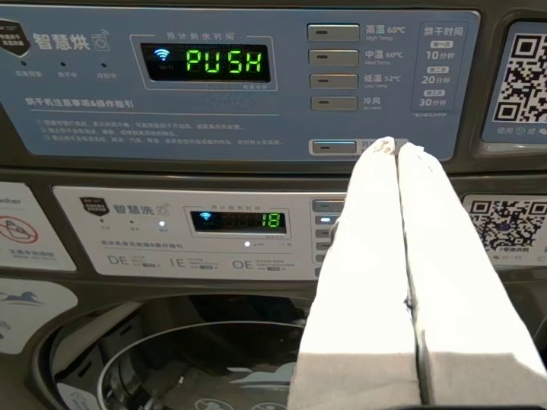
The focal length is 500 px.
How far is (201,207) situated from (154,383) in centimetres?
38.2

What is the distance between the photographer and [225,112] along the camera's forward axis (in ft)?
1.008

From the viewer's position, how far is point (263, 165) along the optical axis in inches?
13.24

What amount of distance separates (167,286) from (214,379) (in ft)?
0.743

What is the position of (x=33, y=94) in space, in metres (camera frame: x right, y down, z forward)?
(-0.141, -0.066, 0.320)

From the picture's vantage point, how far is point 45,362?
2.066ft

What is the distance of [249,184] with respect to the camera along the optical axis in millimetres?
350

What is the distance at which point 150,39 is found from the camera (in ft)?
0.915

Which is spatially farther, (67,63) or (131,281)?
(131,281)

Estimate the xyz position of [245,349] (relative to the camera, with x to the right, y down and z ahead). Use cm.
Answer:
(-2.9, 16.3, 57.8)

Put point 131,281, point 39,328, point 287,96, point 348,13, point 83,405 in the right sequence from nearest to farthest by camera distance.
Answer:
point 348,13, point 287,96, point 131,281, point 39,328, point 83,405

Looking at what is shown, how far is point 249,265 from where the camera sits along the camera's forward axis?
416mm

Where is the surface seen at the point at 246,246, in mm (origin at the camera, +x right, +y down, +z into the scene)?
(-19, 32, 399)

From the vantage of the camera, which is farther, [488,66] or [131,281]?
[131,281]

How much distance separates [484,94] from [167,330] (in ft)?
1.322

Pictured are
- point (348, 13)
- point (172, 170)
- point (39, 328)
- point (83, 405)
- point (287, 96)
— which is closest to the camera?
point (348, 13)

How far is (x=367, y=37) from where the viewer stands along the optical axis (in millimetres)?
259

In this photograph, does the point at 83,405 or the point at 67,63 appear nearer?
the point at 67,63

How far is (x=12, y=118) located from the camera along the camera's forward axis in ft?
1.107

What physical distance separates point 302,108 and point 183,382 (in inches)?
18.46

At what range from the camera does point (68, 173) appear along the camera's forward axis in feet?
1.214

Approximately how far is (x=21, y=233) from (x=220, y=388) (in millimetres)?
323

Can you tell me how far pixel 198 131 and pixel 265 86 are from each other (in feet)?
0.188
